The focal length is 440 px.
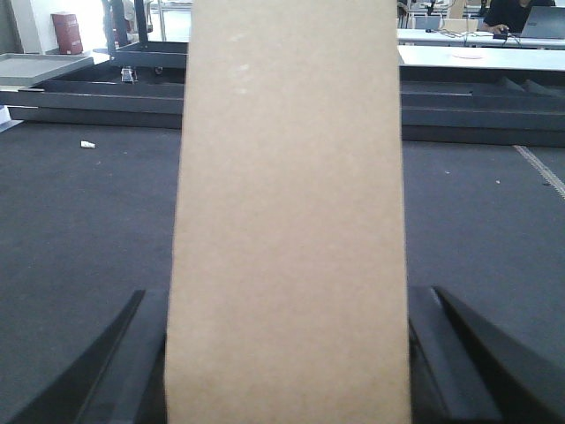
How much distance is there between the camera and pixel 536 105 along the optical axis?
121.4 cm

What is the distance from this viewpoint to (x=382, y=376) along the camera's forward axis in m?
0.083

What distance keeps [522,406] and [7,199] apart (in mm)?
910

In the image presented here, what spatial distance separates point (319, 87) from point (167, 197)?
76.3cm

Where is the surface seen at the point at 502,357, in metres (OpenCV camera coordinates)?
(0.044, 0.032, 0.088)

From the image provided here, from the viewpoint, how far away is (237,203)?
0.088 metres

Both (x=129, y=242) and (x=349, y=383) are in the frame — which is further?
(x=129, y=242)

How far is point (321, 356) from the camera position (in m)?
0.083

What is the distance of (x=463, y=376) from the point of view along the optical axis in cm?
9.8

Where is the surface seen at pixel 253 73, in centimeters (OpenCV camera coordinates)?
(-0.6, -2.6, 9.1)

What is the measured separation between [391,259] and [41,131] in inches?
48.92

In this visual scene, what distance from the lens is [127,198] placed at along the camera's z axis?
2.671 ft

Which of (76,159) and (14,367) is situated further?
(76,159)

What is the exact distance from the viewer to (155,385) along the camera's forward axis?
0.103 metres

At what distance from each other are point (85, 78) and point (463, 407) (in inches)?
71.68

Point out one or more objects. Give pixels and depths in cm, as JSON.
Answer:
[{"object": "conveyor", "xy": [80, 222], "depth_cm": 73.6}, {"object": "tan cardboard box", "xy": [291, 222], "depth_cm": 8.9}, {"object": "white scrap", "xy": [86, 144], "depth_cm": 103.5}]

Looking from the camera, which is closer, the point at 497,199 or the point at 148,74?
the point at 497,199

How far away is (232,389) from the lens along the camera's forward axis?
3.23 inches
